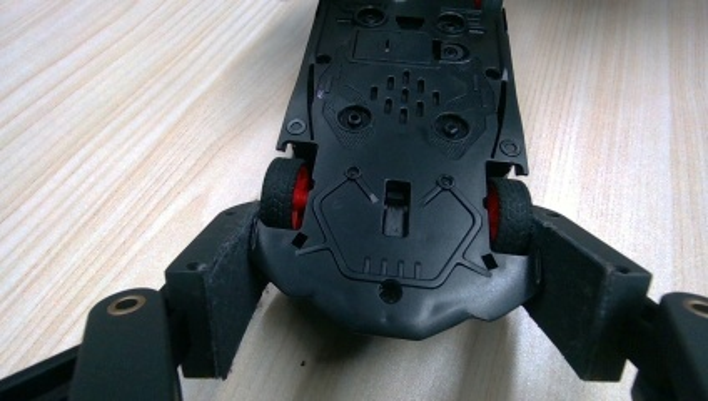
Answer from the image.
The spot at pixel (x=234, y=201) or the spot at pixel (x=458, y=263): which one is farther away from the camera?
A: the spot at pixel (x=458, y=263)
B: the spot at pixel (x=234, y=201)
B
Less than 2in from the camera: is that where the spot at pixel (x=359, y=137) is?
A: Yes
B: No
B
Which is further off, the spot at pixel (x=237, y=268) or the spot at pixel (x=156, y=276)?
A: the spot at pixel (x=156, y=276)
B: the spot at pixel (x=237, y=268)
A
